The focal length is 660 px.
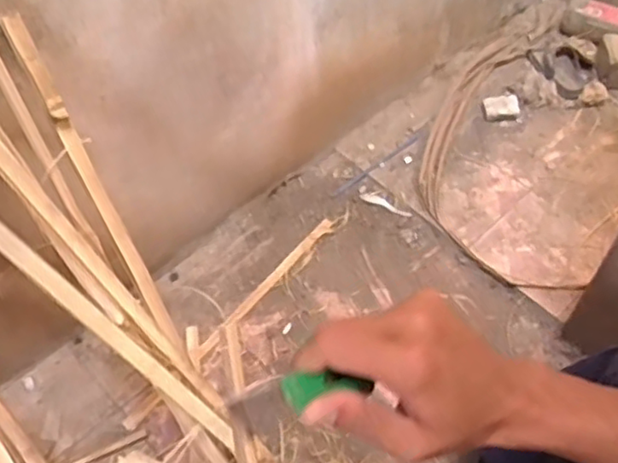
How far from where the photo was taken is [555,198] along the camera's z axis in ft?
3.988

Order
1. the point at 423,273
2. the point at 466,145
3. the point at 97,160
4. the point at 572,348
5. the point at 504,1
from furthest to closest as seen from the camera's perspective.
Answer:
the point at 504,1 → the point at 466,145 → the point at 423,273 → the point at 572,348 → the point at 97,160

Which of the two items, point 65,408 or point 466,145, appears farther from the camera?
point 466,145

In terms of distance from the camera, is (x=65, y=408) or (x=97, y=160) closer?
(x=97, y=160)

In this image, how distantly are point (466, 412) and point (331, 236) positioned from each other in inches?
33.89

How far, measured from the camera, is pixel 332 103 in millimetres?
1245

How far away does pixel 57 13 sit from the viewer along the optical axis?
76.4 cm

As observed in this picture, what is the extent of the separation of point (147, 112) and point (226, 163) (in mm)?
206

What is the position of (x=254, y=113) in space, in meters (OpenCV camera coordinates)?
(-0.084, -0.197, 1.100)

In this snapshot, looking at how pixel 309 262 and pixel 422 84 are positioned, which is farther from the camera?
pixel 422 84

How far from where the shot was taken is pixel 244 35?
97.4 centimetres

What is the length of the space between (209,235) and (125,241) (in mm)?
336

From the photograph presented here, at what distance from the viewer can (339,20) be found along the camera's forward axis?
1112mm

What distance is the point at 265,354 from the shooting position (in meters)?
1.101

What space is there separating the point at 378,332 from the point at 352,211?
892mm

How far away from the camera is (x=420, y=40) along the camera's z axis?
4.351ft

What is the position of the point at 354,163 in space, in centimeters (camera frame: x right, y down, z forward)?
(9.7, -13.9, 131.4)

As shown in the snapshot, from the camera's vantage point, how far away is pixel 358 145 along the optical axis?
4.416 feet

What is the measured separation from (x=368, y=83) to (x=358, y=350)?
100.1 centimetres

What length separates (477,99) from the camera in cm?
136.0

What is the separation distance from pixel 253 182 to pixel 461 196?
0.392 metres

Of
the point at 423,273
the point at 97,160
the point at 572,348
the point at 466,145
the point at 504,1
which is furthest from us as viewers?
the point at 504,1

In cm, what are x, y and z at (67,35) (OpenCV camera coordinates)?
(-27.5, -22.9, 78.9)
